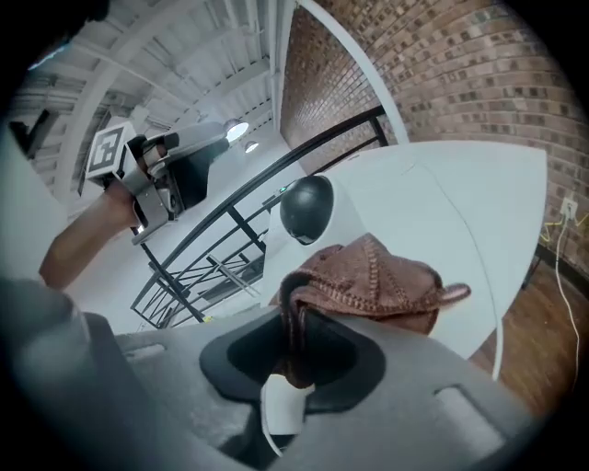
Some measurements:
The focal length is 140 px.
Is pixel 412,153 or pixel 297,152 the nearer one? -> Pixel 412,153.
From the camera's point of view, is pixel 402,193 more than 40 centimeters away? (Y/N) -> N.
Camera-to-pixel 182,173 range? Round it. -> Roughly 17 centimeters.
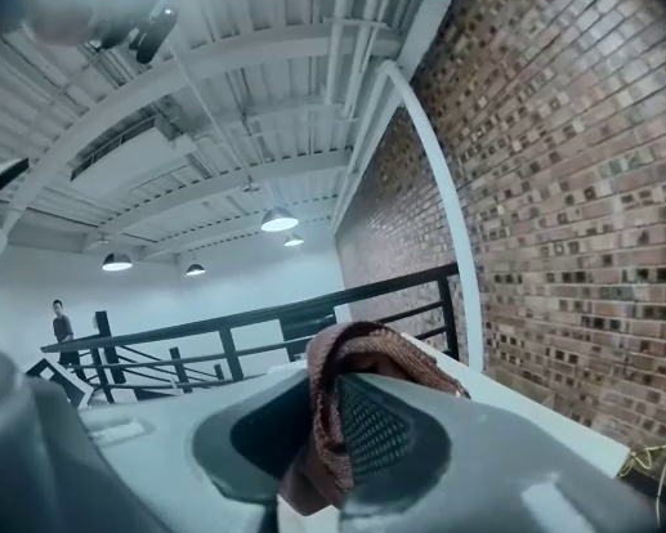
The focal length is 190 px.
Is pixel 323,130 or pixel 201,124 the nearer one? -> Pixel 201,124.
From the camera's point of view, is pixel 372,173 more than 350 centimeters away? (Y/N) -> N.
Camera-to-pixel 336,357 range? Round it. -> Roughly 10 centimeters.
